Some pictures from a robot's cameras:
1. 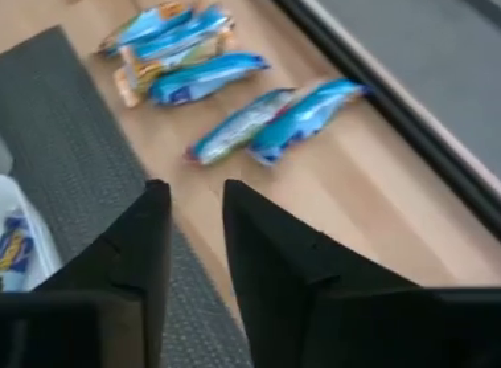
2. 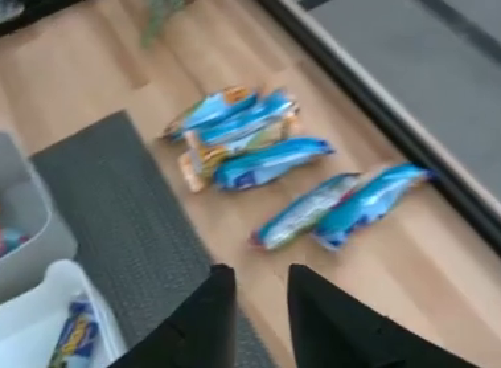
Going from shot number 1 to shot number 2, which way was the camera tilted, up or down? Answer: up
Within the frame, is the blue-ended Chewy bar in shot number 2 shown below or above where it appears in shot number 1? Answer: below
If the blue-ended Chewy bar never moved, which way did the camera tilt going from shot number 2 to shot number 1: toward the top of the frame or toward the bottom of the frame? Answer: toward the bottom of the frame
